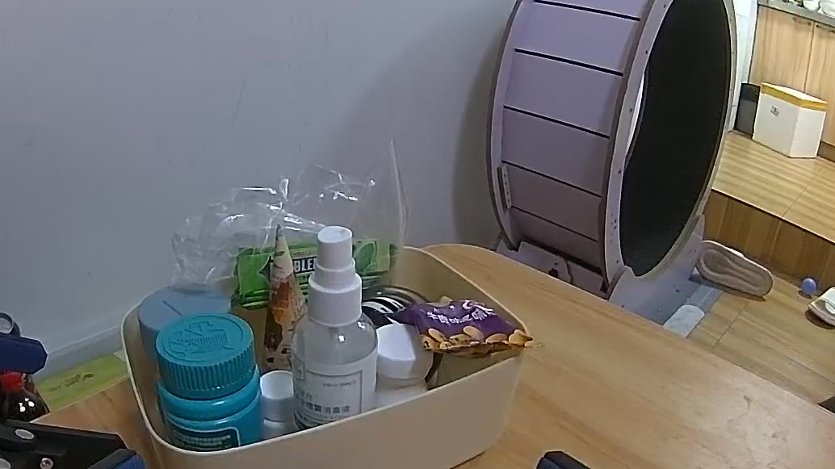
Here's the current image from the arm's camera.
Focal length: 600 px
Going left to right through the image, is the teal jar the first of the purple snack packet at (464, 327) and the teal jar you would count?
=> yes
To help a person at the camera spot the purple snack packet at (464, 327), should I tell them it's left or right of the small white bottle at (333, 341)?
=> right
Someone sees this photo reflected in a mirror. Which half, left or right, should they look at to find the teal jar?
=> right
